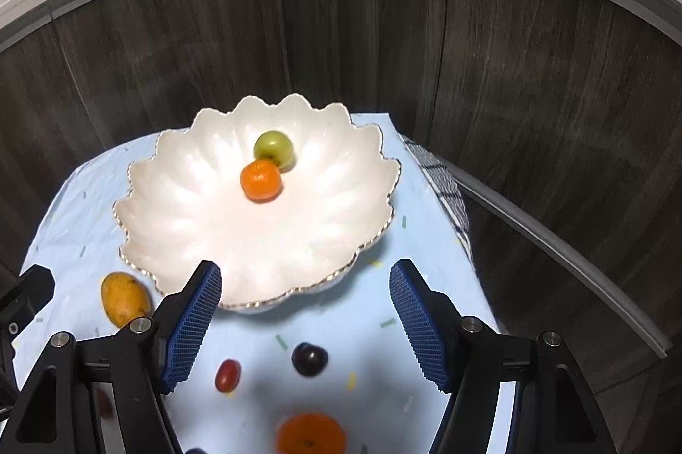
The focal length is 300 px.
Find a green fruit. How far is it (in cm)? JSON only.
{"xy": [271, 146], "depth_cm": 33.8}
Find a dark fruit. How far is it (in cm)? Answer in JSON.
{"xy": [310, 360], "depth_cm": 19.1}
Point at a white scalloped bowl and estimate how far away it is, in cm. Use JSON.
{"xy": [184, 212], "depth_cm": 32.5}
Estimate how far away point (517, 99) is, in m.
0.283
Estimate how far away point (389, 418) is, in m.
0.166
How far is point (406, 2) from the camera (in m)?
0.340
